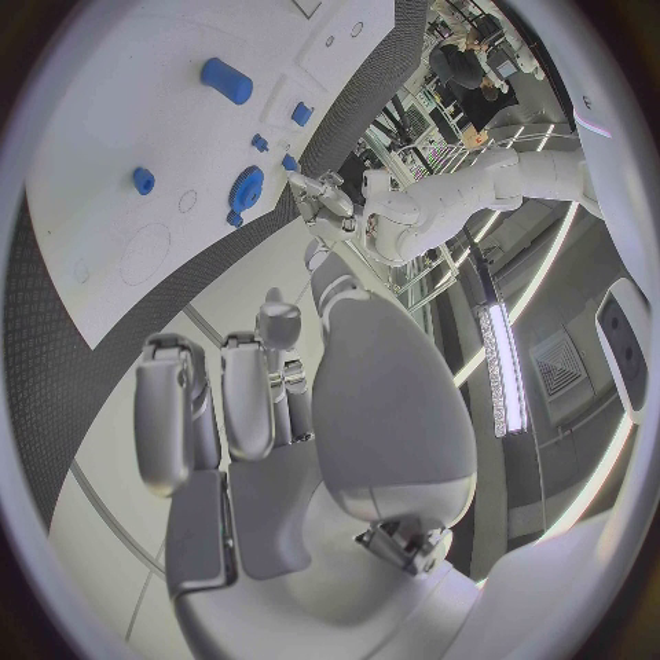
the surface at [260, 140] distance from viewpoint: 0.18 metres.
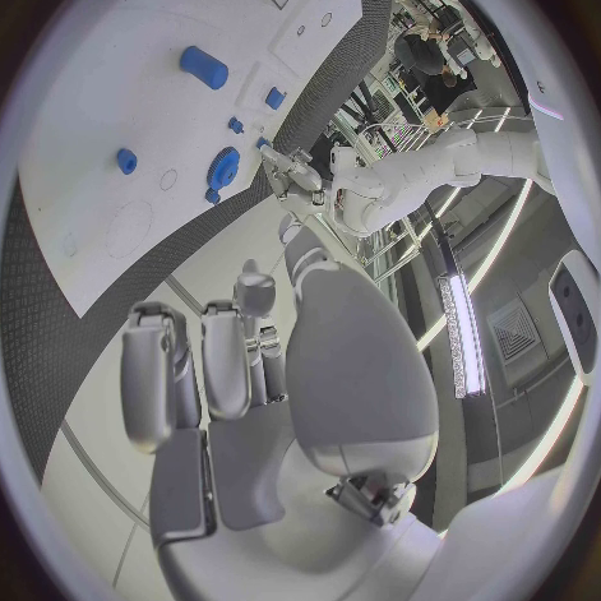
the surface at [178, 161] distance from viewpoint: 0.14 metres.
